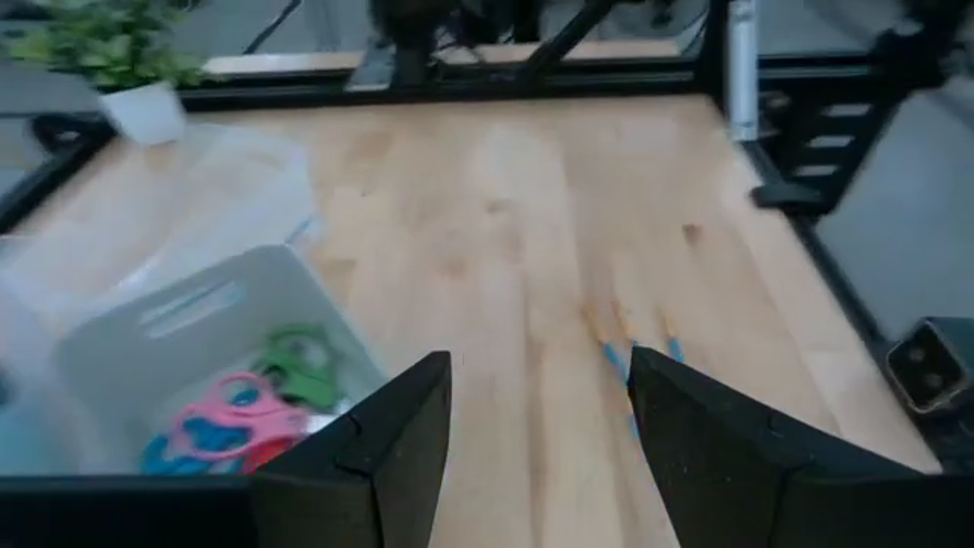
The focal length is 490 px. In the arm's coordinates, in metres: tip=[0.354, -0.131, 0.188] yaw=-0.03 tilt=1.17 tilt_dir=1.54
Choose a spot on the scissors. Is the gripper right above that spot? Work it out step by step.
Scissors: pixel (244, 419)
Going straight down, the gripper lands: below the picture
Gap right in the picture ≈ -0.160 m
Gap up in the picture ≈ 0.091 m
Picture right, in the arm's axes = (cos(yaw), sin(yaw)) = (cos(-0.03), sin(-0.03)) = (1.000, -0.030)
Picture up, in the arm's axes = (-sin(yaw), cos(yaw)) = (0.030, 1.000)
Move = gap right × picture right + gap up × picture up = -0.160 × (1.000, -0.030) + 0.091 × (0.030, 1.000) = (-0.157, 0.096) m
Target = tip + move = (0.354, -0.131) + (-0.157, 0.096) = (0.197, -0.035) m
Length of the move = √((-0.157)² + 0.096²) = 0.184 m
Lined up (within 0.02 m)? 0.184 ≥ 0.02, so no
